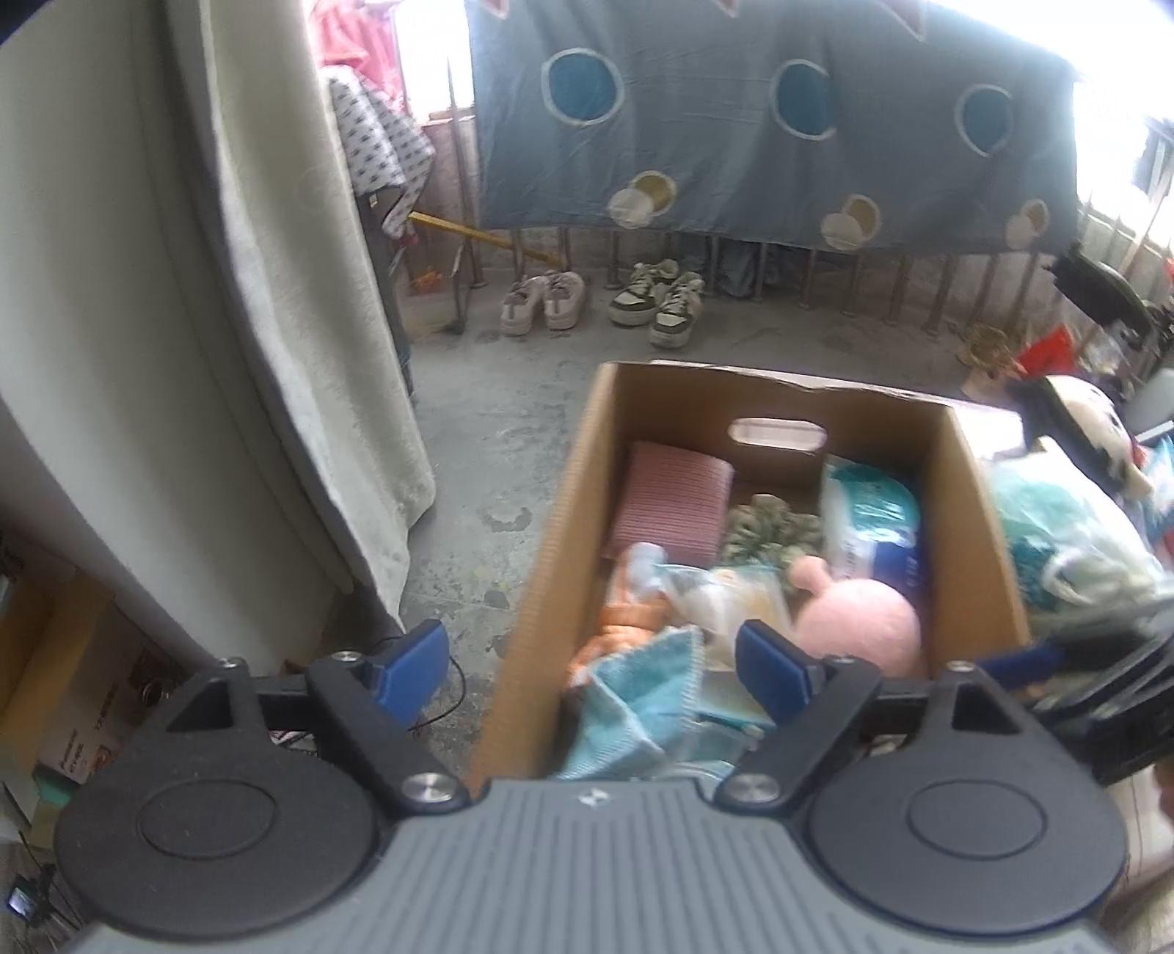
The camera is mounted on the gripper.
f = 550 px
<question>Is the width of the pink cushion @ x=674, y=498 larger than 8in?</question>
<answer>no</answer>
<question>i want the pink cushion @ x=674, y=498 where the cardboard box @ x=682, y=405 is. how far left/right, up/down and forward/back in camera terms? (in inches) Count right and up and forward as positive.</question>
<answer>+0.3, +3.0, +0.3</answer>
